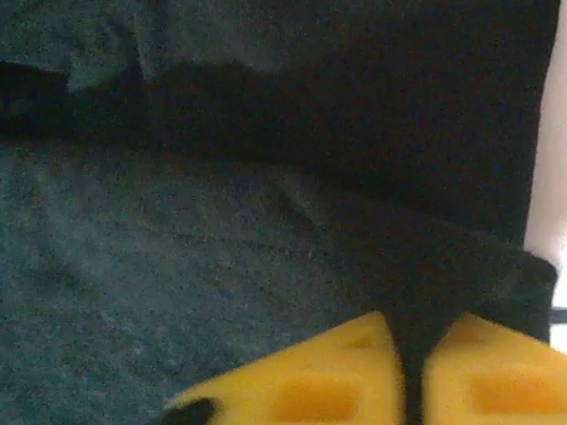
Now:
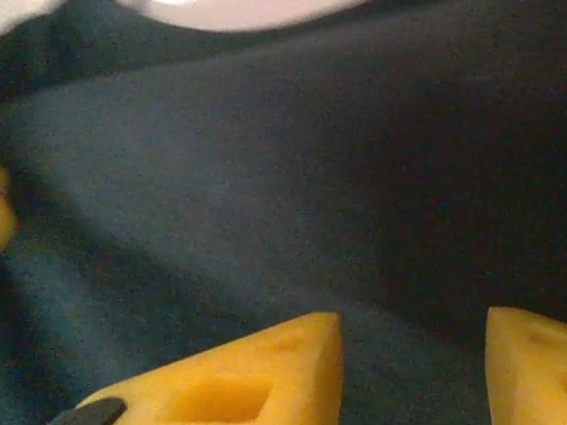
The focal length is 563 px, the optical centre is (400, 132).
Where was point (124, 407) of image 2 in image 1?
on the gripper
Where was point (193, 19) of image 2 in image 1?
out of view
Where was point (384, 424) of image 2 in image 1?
out of view
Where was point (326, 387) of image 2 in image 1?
on the gripper
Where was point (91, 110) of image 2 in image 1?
out of view
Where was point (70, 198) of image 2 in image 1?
out of view
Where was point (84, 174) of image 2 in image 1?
out of view
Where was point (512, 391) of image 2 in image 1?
on the gripper
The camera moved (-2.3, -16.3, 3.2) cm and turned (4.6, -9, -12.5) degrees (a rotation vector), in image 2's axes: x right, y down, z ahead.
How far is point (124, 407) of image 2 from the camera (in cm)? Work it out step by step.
Match in image 1: it moves with the camera, so can't triangulate
Estimated depth ≈ 6.2 cm
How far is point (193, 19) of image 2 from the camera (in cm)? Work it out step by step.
Match in image 1: out of view, so can't triangulate
Estimated depth ≈ 15.6 cm
